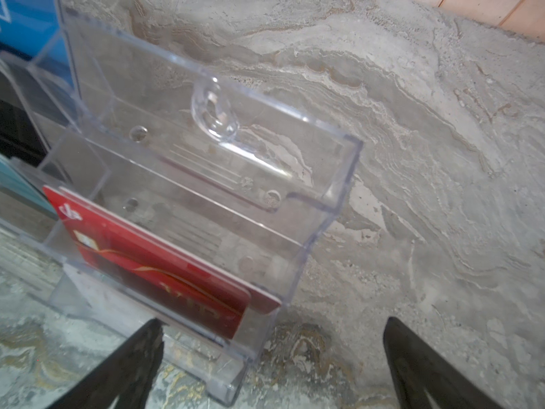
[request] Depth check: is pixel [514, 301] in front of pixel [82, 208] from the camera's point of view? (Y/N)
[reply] N
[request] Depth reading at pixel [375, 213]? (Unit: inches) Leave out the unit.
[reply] 6.5
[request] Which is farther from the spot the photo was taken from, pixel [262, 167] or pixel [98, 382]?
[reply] pixel [262, 167]
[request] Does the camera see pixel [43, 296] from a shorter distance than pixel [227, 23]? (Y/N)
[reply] Y
